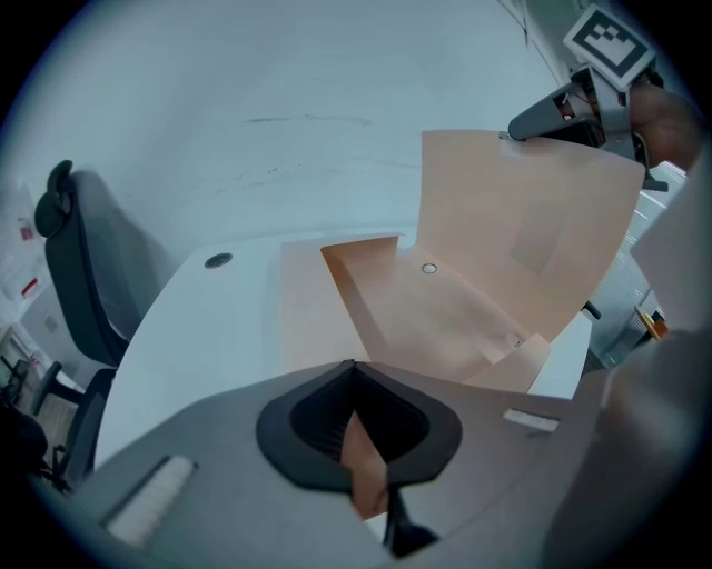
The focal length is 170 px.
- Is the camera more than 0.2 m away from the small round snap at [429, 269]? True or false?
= true
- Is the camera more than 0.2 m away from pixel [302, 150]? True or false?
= true
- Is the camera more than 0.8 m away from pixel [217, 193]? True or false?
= false
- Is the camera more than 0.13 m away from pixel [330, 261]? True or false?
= true
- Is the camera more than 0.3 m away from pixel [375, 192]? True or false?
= true
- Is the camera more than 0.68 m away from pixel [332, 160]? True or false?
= false
